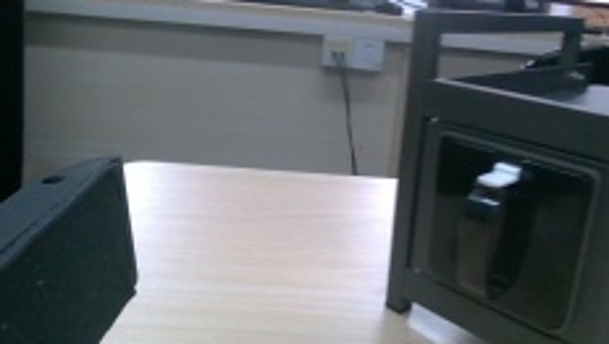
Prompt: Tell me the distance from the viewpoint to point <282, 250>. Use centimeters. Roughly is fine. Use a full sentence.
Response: The depth of point <282, 250> is 34 cm.

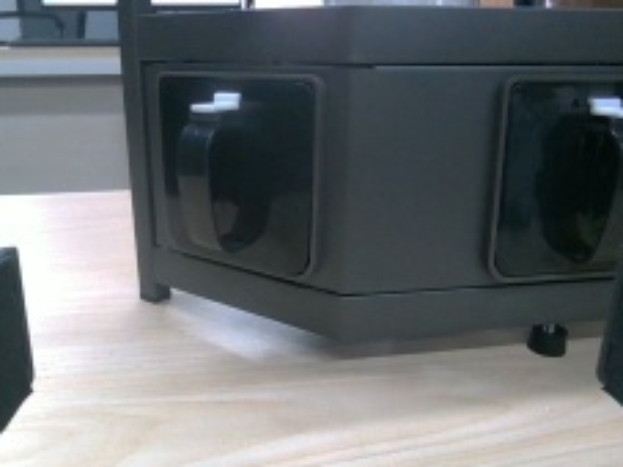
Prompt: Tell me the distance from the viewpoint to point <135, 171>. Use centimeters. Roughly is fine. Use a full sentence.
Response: The depth of point <135, 171> is 19 cm.

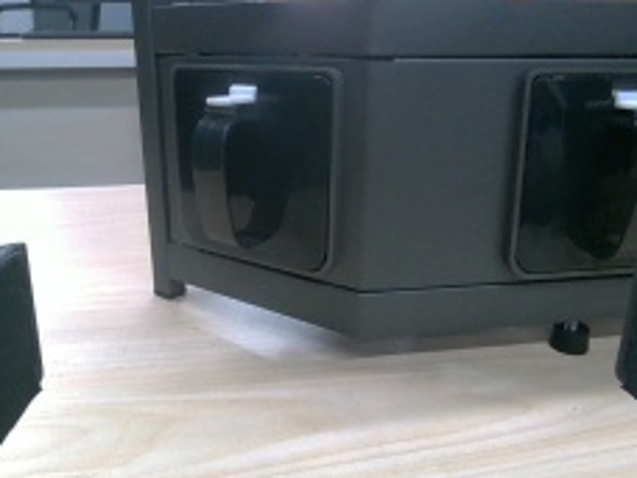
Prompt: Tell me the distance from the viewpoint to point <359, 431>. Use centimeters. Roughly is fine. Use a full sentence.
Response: The depth of point <359, 431> is 14 cm.

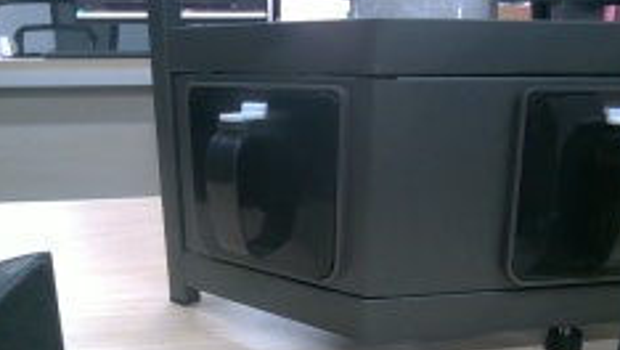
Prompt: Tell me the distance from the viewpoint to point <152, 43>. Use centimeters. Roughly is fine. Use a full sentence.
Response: The depth of point <152, 43> is 19 cm.

